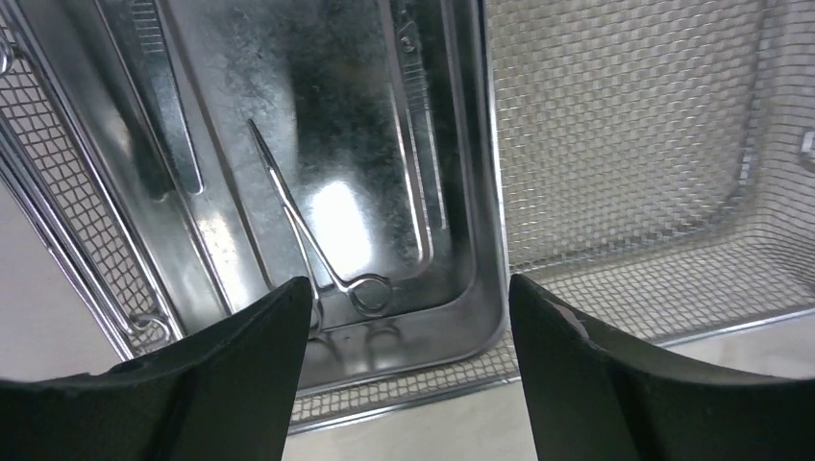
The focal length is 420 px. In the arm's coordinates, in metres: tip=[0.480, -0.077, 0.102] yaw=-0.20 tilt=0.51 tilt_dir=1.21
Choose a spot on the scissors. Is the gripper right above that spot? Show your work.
Scissors: at (372, 307)
Spot straight below the gripper: (396, 209)
Offset right in the picture ~ -0.016 m
Offset up in the picture ~ -0.062 m
Picture right, in the arm's axes = (cos(yaw), sin(yaw)) = (cos(-0.20), sin(-0.20)) = (0.980, -0.199)
Picture up, in the arm's axes = (-sin(yaw), cos(yaw)) = (0.199, 0.980)
Move = offset right * picture right + offset up * picture up = -0.016 * (0.980, -0.199) + (-0.062) * (0.199, 0.980) = (-0.028, -0.058) m
New position = tip + move = (0.480, -0.077) + (-0.028, -0.058) = (0.452, -0.135) m
Length of the move = sqrt((-0.028)**2 + (-0.058)**2) = 0.064 m
Lined up (within 0.02 m)? 0.064 >= 0.02, so no
